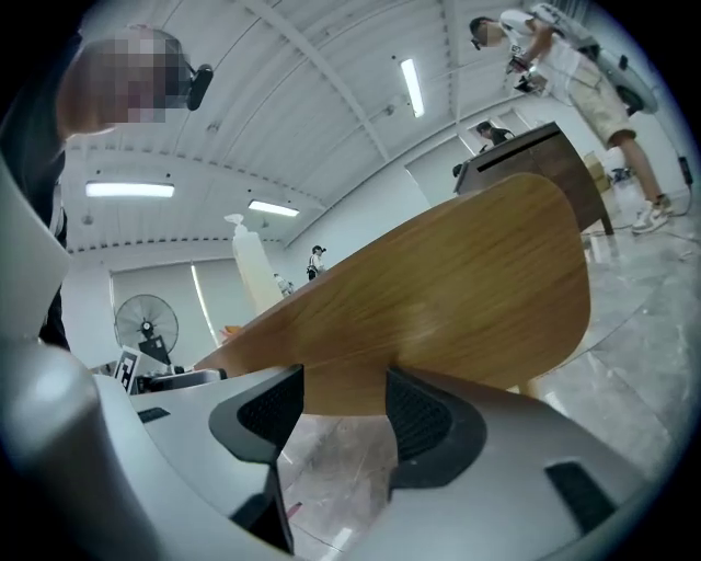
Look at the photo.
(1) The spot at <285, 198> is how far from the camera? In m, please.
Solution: I'd say 3.17 meters.
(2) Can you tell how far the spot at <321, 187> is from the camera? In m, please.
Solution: Its depth is about 3.39 meters.
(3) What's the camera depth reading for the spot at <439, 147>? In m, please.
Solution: It's about 2.71 meters away.
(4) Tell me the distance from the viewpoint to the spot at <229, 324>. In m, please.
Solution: Looks like 3.10 meters.
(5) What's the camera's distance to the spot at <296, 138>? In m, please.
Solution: Roughly 1.95 meters from the viewpoint.
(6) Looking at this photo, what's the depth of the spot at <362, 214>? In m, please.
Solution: The depth is 3.73 meters.
